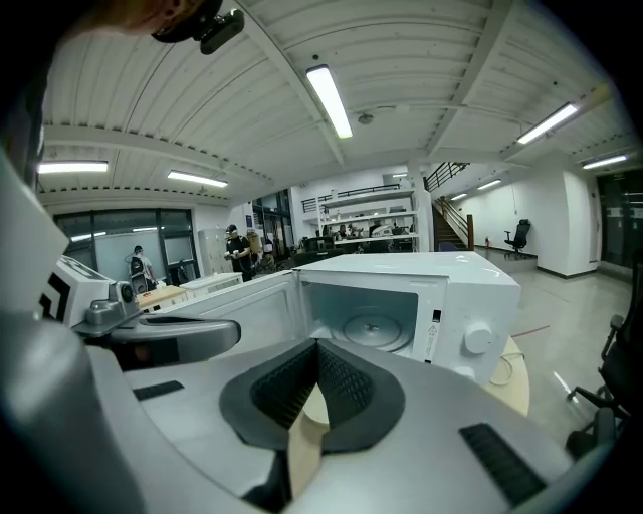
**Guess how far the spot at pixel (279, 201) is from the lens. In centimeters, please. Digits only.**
493.6

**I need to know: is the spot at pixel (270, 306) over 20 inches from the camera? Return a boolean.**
False

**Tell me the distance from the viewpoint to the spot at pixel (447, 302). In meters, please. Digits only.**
0.174

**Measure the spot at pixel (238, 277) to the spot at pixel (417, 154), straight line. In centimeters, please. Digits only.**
424.7

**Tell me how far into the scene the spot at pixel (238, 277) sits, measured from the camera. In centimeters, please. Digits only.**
230.2

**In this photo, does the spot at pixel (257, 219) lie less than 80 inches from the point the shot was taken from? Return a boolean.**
False

